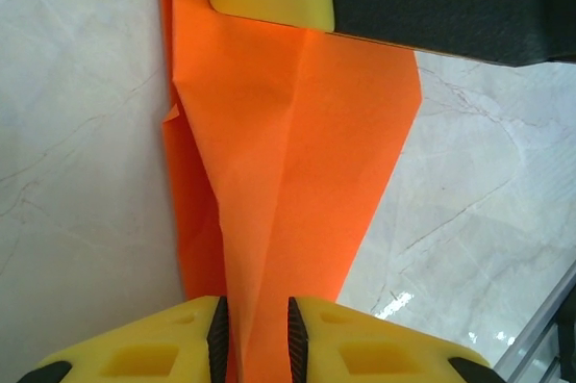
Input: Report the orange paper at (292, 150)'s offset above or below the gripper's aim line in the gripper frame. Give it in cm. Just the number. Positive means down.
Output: -2
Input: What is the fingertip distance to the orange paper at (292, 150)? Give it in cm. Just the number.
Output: 5
